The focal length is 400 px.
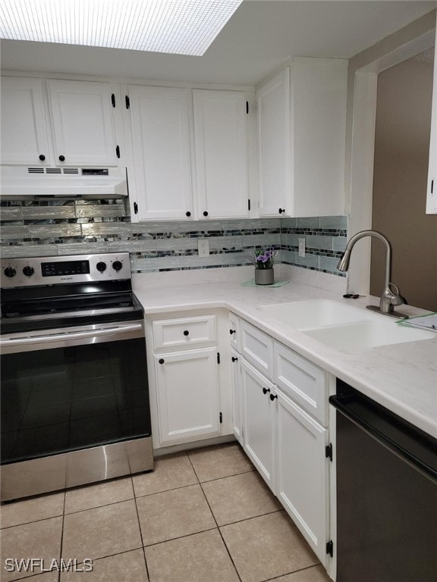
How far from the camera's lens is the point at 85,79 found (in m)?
2.17

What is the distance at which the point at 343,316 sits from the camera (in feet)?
6.61

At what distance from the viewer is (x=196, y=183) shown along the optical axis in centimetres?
244

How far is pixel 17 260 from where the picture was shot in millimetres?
2326

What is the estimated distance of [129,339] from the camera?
202 centimetres

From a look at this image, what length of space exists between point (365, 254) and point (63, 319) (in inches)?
64.8

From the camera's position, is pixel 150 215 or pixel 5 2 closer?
pixel 5 2

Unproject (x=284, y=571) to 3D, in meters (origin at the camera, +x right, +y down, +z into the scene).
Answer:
(0.26, 1.09, 1.54)

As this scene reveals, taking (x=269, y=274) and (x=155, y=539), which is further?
(x=269, y=274)

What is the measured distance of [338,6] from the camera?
4.98 ft

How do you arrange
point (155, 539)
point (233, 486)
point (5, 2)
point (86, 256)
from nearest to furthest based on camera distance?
1. point (5, 2)
2. point (155, 539)
3. point (233, 486)
4. point (86, 256)

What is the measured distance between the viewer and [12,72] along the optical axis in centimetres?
206

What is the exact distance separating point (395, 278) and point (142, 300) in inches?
56.7

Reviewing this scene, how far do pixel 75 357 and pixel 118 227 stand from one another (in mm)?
951

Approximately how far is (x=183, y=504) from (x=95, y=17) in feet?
7.04

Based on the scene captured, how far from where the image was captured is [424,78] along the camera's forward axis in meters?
2.11

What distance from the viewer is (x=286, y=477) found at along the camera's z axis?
1.67 meters

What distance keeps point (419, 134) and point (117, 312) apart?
1.83 meters

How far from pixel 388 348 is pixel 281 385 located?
1.58 ft

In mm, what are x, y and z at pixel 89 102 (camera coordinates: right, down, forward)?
(-711, -1042, 2188)

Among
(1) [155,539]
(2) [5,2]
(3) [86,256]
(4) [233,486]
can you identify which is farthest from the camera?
(3) [86,256]

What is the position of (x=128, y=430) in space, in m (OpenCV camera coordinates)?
(-0.48, 0.75, 2.12)
